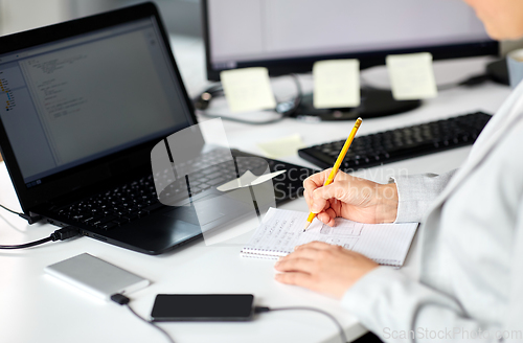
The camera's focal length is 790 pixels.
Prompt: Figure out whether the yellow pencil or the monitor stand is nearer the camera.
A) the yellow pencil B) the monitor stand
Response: A

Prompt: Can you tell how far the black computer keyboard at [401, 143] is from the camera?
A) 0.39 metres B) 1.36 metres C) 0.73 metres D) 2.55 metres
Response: B

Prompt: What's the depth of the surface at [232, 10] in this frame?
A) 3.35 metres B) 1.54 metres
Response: B

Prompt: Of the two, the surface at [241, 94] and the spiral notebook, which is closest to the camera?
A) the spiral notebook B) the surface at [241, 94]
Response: A

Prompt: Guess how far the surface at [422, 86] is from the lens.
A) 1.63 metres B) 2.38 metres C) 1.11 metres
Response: A

